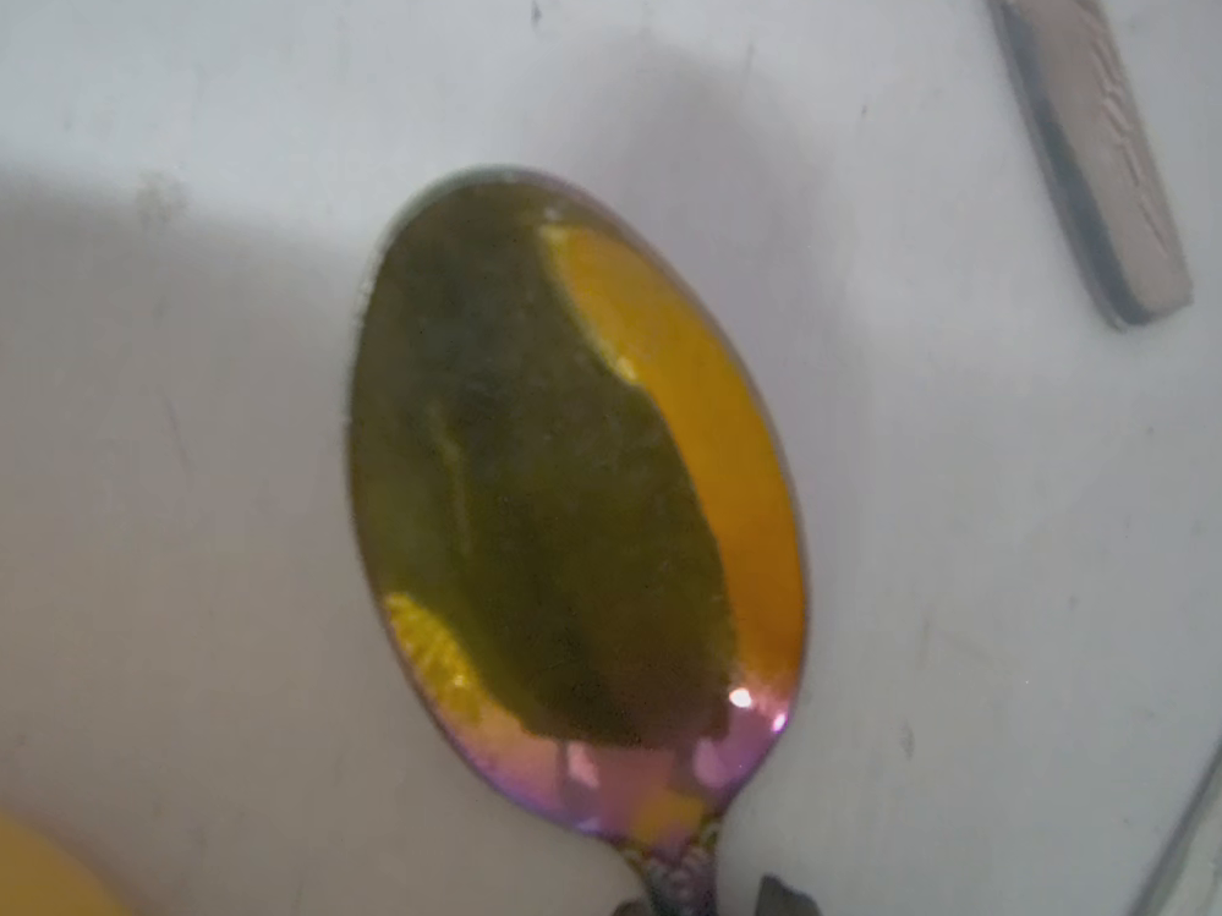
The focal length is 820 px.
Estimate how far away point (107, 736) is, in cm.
9.3
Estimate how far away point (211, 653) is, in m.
0.093
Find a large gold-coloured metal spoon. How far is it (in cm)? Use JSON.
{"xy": [565, 464], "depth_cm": 7.7}
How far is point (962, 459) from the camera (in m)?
0.096
